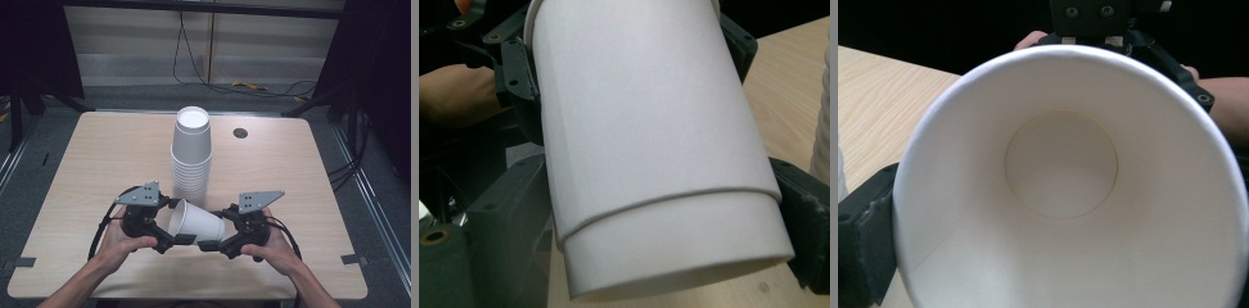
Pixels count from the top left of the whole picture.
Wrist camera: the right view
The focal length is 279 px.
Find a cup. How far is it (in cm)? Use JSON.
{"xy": [1062, 159], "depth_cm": 11.5}
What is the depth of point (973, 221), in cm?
9.3
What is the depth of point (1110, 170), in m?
0.112
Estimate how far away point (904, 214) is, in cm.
7.1
